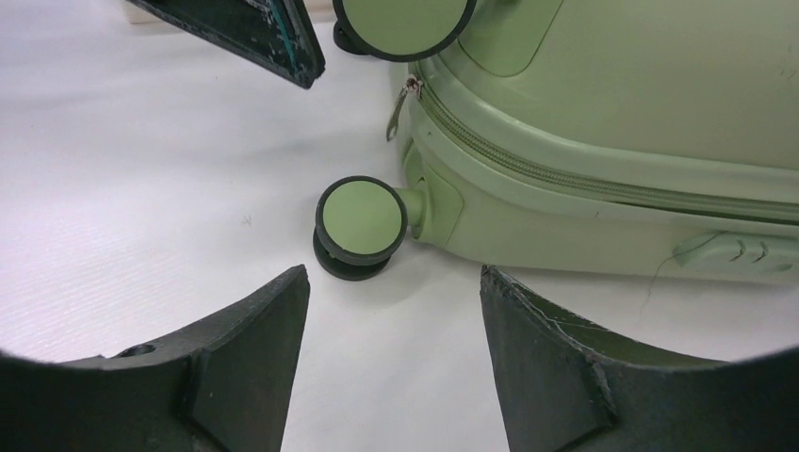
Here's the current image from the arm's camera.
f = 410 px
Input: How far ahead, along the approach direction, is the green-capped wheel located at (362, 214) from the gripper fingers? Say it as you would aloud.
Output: Three inches.
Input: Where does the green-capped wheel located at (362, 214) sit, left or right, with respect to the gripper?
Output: Left.
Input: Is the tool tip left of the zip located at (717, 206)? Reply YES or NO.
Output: YES.
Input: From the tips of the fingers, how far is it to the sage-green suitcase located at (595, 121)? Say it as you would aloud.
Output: Four inches.
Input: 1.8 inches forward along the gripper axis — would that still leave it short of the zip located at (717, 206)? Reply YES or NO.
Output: YES.
